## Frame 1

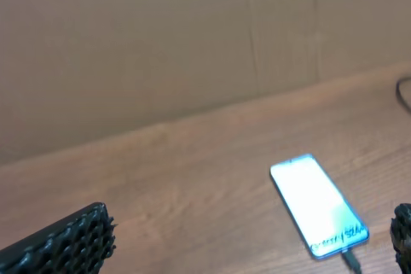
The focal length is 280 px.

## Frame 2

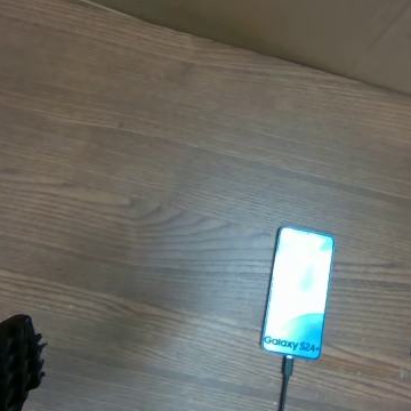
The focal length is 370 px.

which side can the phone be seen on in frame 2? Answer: Right
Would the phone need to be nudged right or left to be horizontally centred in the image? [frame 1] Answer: Left
